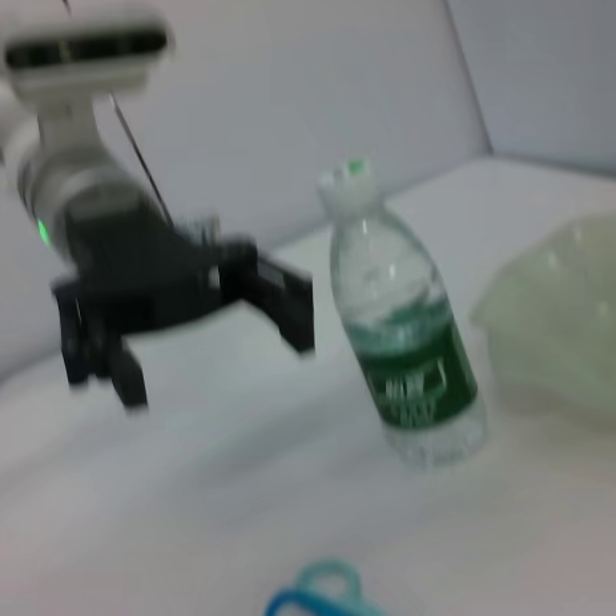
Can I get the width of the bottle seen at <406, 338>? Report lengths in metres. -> 0.058 m or so.
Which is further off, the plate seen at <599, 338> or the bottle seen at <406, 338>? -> Probably the plate.
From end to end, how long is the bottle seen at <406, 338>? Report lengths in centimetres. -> Looks like 17.7 cm.
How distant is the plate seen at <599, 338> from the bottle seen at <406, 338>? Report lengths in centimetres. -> I get 15.6 cm.
